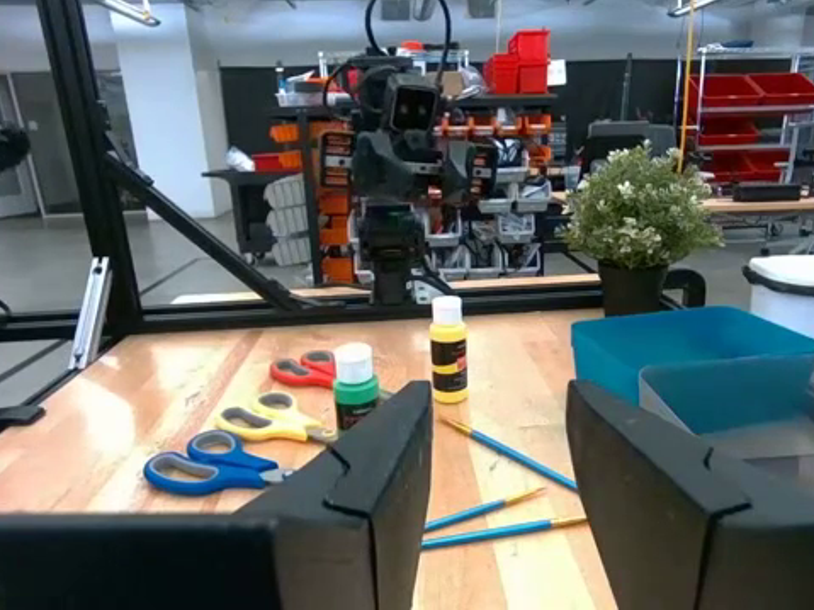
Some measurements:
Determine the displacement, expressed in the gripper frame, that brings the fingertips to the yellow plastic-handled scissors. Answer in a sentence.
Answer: It needs 16.3 cm to the left, 20.8 cm down and 32.6 cm forward.
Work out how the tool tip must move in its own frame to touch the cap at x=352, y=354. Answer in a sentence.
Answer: In gripper coordinates, the offset from the fingertips to the cap at x=352, y=354 is 7.7 cm to the left, 11.3 cm down and 26.1 cm forward.
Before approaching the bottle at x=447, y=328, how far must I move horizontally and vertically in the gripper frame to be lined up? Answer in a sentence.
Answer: To line the gripper up with the bottle at x=447, y=328 in its own frame, it should move 0.9 cm to the left and 13.6 cm down.
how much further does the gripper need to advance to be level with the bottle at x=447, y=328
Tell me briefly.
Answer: 36.6 cm in the pointing direction.
